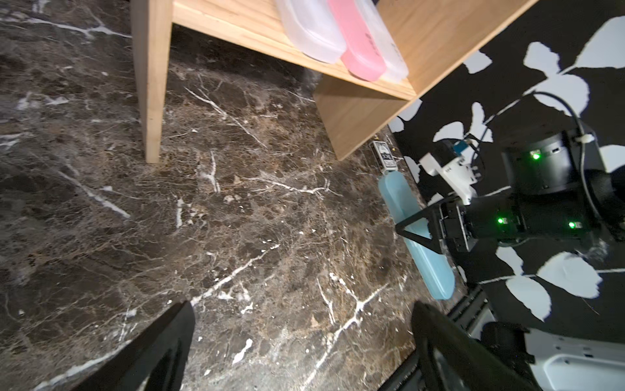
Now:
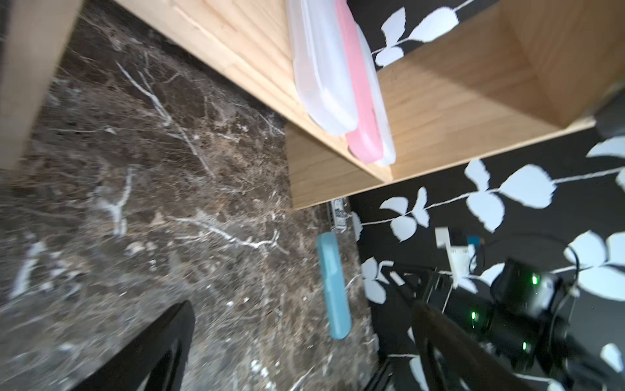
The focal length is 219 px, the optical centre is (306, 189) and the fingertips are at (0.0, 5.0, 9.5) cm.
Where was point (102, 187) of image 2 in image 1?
[200, 165]
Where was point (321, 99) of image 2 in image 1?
[307, 37]
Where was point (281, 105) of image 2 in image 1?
[280, 51]
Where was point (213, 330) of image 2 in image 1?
[293, 249]
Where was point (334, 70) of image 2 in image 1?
[312, 11]
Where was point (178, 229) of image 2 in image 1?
[251, 185]
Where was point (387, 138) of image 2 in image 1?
[393, 55]
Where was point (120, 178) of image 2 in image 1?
[208, 158]
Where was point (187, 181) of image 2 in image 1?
[248, 153]
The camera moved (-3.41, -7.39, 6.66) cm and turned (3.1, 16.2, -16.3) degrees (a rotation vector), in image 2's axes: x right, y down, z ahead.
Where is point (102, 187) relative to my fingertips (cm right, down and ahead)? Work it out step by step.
Match in image 1: (200, 165)
Lens distortion: small
With the camera's turn undone = (200, 165) rotated by (-3.1, -16.2, 16.3) degrees = (124, 129)
Disparity in y = 129 - 187 = -58 px
Pixels from centre = 129 - 189 = -60 px
Depth = (focal length * move down - pixels from centre * move ahead) / disparity = (219 * (-7.39) - (-60) * 6.66) / (-58) = (-1618.41 - (-399.6)) / (-58) = -1218.81 / (-58) = 21.0 cm
Right of the camera = (x - centre x) * depth / focal length = (102 - 306) * 21.0 / 219 = -19.6 cm
Down from the camera = (y - centre y) * depth / focal length = (187 - 189) * 21.0 / 219 = -0.2 cm
Offset = (right, down, depth) - fingertips = (-19.6, -0.2, 21.0) - (0.0, 5.0, 9.5) = (-19.6, -5.2, 11.5) cm
If I closed now, would that point be between the fingertips? no
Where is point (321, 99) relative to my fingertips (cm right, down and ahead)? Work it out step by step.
Match in image 1: (307, 37)
Lens distortion: small, but non-square pixels can throw off triangulation
Depth by eye ~ 15.6 cm
Right of the camera ~ 1.0 cm
Down from the camera ~ -6.0 cm
Offset = (right, down, depth) - fingertips = (1.0, -6.0, 15.6) - (0.0, 5.0, 9.5) = (1.0, -11.0, 6.1) cm
If I closed now, would that point be between the fingertips? no
